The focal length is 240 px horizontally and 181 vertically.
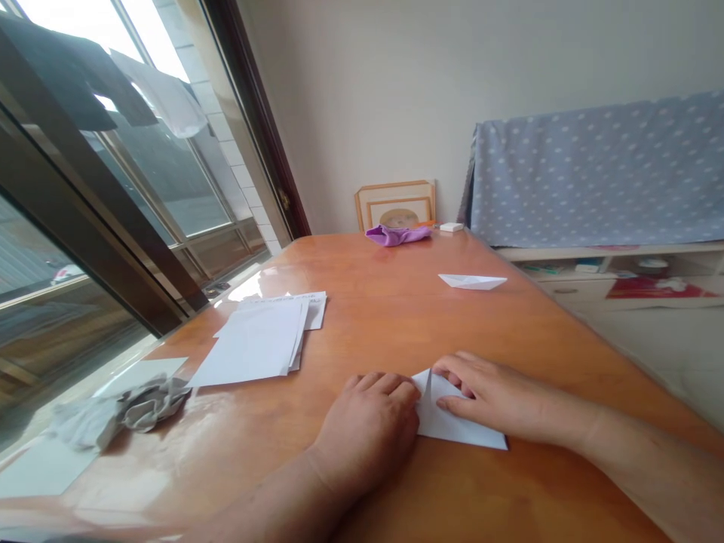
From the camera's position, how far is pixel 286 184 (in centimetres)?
129.2

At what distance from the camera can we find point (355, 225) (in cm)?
162.4

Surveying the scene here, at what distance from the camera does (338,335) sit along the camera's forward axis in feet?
1.43

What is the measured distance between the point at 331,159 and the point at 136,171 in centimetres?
177.2

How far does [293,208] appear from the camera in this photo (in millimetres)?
1356

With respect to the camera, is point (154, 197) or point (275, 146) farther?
point (154, 197)

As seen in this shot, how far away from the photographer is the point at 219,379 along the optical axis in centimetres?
36.7

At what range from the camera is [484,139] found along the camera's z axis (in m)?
1.06

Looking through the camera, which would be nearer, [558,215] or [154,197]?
[558,215]

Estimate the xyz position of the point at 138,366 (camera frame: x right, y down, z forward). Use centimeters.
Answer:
(-42.1, 23.9, 45.2)

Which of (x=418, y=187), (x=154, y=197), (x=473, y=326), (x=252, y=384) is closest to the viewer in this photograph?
(x=252, y=384)

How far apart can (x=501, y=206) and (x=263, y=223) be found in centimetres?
135.4

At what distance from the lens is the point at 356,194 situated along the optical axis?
4.968 feet

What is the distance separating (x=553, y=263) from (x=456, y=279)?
1.27m

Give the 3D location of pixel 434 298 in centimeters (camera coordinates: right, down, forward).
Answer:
(15.9, 8.1, 52.4)

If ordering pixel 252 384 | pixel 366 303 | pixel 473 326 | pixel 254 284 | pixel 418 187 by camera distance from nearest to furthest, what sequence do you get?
pixel 252 384 → pixel 473 326 → pixel 366 303 → pixel 418 187 → pixel 254 284

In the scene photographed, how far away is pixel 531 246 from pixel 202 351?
161.9 centimetres

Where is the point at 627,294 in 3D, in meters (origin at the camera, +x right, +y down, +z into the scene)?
(1.583, 0.181, 1.408)

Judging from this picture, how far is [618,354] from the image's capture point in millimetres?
335

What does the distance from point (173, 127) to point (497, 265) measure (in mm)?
2449

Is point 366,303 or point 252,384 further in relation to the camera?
point 366,303

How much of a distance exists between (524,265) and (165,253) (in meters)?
1.69

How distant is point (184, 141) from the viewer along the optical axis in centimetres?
237.5
